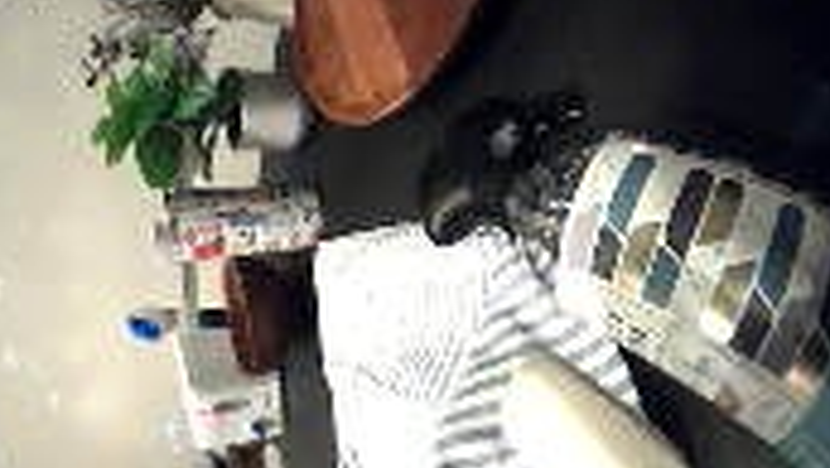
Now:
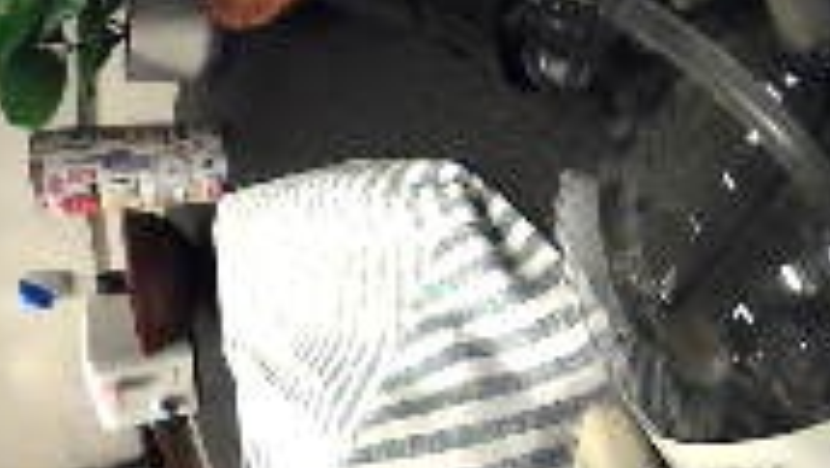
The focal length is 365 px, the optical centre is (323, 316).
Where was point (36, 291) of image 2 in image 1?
[145, 324]
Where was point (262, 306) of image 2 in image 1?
[362, 327]
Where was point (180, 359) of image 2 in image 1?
[272, 387]
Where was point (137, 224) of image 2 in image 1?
[245, 267]
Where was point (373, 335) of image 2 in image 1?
[456, 341]
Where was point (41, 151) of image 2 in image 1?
[176, 210]
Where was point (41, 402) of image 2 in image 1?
[122, 434]
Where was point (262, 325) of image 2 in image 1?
[362, 342]
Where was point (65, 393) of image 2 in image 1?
[146, 425]
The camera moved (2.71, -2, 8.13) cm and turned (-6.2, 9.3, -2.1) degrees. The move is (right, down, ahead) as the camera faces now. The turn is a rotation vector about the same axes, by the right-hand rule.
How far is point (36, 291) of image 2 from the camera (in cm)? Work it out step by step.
Match in image 1: (145, 324)
Lens distortion: too large to triangulate
Depth ≈ 45.7 cm
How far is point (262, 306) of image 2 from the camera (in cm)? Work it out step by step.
Match in image 1: (362, 327)
Lens distortion: small
With the camera's turn undone = (362, 327) rotated by (6.2, -9.3, 2.1) degrees = (303, 288)
Parallax in x = 303 − 262 = 41 px
Pixels from centre = 303 − 323 = -20 px
Depth = (focal length × move right − pixels from centre × move ahead) ÷ parallax = (365 × 2.71 − (-20) × 8.13) ÷ 41 = (989.15 − (-162.6)) ÷ 41 = 1151.75 ÷ 41 = 28.1 cm
